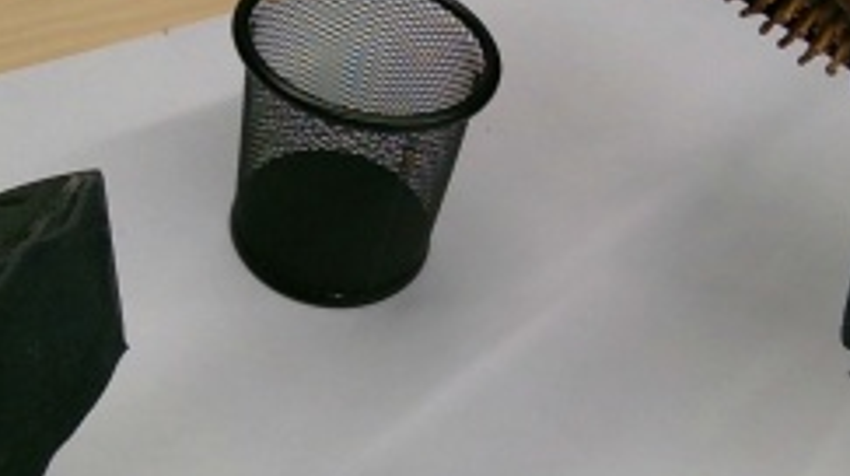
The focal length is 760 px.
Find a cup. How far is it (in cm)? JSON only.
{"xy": [369, 54], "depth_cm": 30.3}
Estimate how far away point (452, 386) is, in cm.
28.2
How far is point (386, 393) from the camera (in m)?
0.274
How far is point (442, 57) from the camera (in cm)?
28.6
